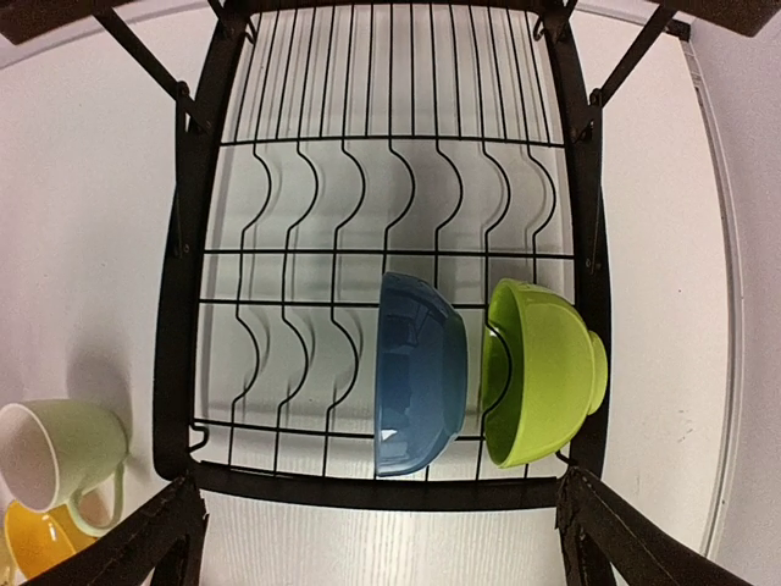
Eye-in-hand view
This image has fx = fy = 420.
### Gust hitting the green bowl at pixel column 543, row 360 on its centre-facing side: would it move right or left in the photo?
right

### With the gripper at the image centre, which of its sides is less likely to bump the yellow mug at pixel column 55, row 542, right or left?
right

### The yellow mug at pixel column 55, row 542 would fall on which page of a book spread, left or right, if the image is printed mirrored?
right

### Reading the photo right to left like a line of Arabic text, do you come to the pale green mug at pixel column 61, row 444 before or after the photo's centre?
after

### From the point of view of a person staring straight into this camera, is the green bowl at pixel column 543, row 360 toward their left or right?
left

